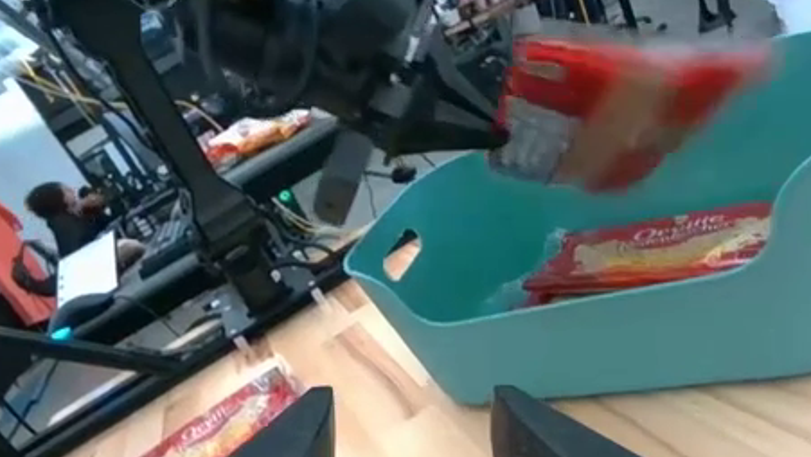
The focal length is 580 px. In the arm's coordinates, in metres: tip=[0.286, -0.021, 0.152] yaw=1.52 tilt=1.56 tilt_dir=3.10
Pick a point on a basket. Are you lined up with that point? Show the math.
Basket: pixel (766, 321)
Where the gripper would land, going straight down: below the picture
Offset right in the picture ≈ 0.136 m
Offset up in the picture ≈ 0.151 m
Picture right, in the arm's axes = (cos(yaw), sin(yaw)) = (cos(1.52), sin(1.52)) = (0.051, 0.999)
Picture up, in the arm's axes = (-sin(yaw), cos(yaw)) = (-0.999, 0.051)
Move = offset right * picture right + offset up * picture up = 0.136 * (0.051, 0.999) + 0.151 * (-0.999, 0.051) = (-0.144, 0.144) m
New position = tip + move = (0.286, -0.021) + (-0.144, 0.144) = (0.142, 0.123) m
Distance to move = sqrt((-0.144)^2 + 0.144^2) = 0.204 m
Lined up (within 0.02 m)? 0.204 >= 0.02, so no
